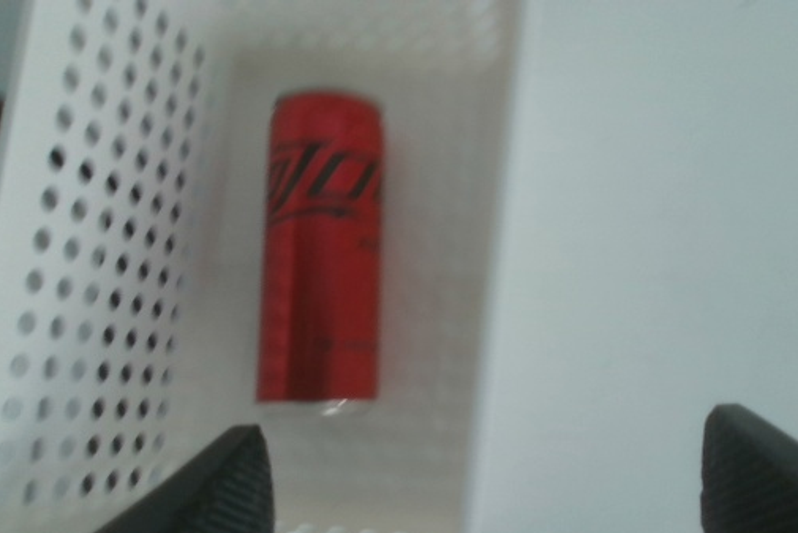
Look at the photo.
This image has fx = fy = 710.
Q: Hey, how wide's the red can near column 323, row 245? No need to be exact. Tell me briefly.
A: Maybe 5 cm.
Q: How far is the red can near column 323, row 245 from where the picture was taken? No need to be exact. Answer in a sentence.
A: It's about 31 cm away.
